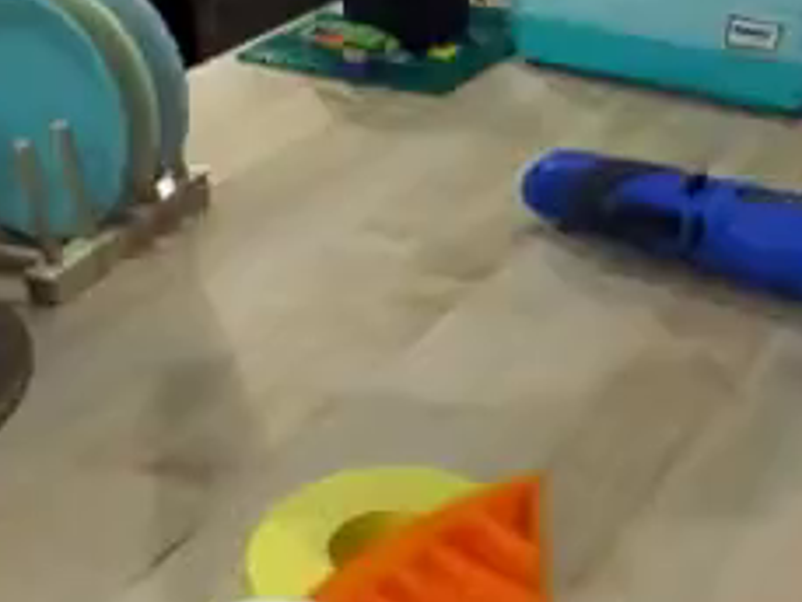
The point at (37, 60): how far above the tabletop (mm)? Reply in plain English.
Its height is 92 mm.
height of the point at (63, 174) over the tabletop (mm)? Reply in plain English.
Its height is 49 mm.
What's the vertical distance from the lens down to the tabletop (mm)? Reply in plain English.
It's 287 mm up.
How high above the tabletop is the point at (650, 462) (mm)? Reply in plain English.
Its height is 0 mm.
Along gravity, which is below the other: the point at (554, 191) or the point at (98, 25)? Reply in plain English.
It's the point at (554, 191).
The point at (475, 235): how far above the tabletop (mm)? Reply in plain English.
It's 0 mm up.
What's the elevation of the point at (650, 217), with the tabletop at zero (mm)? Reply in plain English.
It's 26 mm up.
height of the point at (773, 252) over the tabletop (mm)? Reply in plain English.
Its height is 28 mm.
